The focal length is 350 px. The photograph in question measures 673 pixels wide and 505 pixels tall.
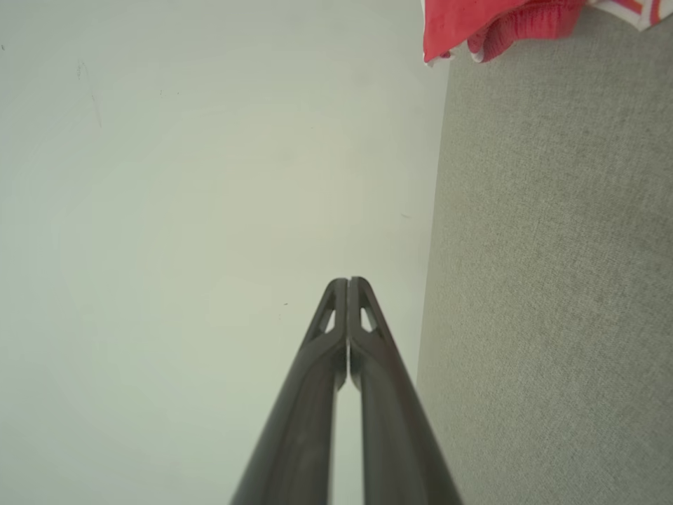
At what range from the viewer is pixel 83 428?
725 mm

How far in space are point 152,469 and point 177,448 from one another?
4.09 inches

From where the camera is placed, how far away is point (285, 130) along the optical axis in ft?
1.905

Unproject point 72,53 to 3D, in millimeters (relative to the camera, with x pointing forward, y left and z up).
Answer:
(511, 373, 281)

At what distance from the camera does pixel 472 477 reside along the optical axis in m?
0.303

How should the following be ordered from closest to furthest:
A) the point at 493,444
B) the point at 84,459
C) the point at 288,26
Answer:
the point at 493,444, the point at 288,26, the point at 84,459

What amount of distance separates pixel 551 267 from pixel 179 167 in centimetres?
57.3

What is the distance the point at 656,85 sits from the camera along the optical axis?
0.436 ft

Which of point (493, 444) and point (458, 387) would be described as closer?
point (493, 444)

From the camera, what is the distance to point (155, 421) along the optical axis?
2.376ft

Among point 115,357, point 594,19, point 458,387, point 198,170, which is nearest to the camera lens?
point 594,19

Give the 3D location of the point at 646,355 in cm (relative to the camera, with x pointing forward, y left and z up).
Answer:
(13.6, -13.9, -4.6)

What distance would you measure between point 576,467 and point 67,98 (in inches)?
28.61

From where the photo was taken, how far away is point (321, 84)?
0.556 m

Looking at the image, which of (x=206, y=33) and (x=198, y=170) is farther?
(x=198, y=170)

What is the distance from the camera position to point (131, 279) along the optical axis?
24.28 inches

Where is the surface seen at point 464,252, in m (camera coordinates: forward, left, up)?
(0.347, -0.133, 0.001)

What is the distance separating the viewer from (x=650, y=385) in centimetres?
13.3

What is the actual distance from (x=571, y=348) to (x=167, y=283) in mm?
619

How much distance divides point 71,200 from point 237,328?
1.102 feet

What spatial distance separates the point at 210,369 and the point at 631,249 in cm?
70.0

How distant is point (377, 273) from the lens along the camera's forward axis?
26.31 inches
